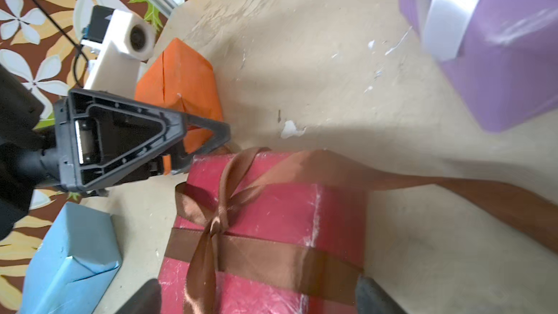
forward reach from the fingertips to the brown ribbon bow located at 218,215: 6.7 cm
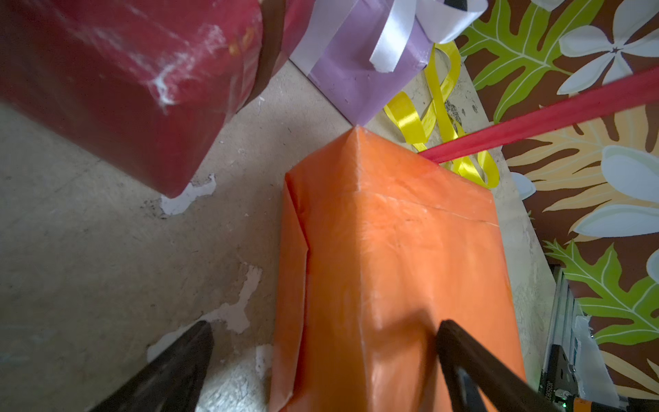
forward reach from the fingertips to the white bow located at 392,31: 11.1 cm
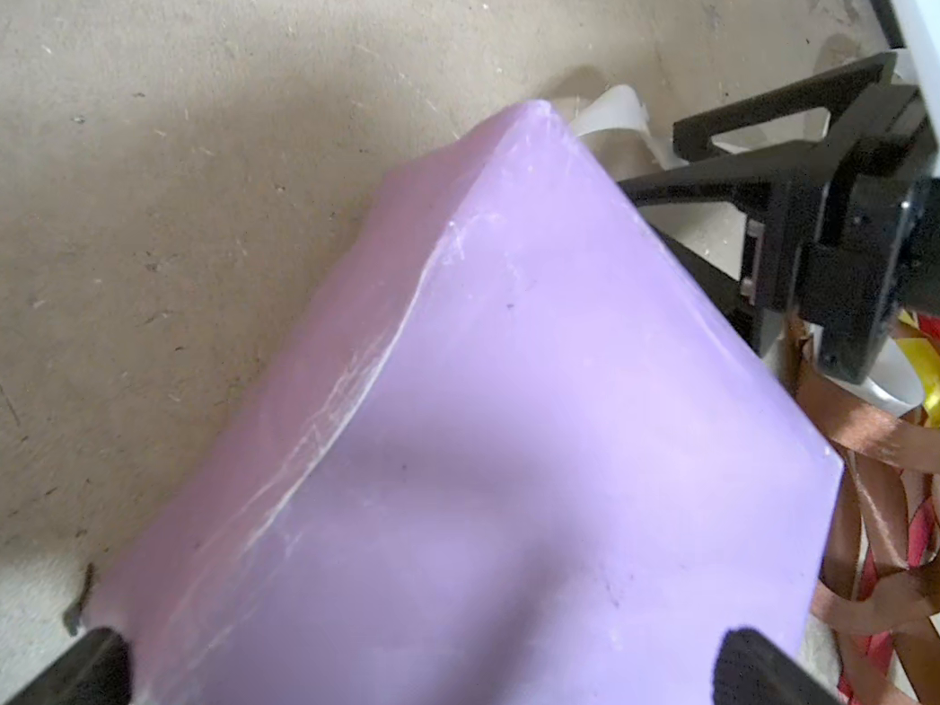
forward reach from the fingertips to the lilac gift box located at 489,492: 2.8 cm
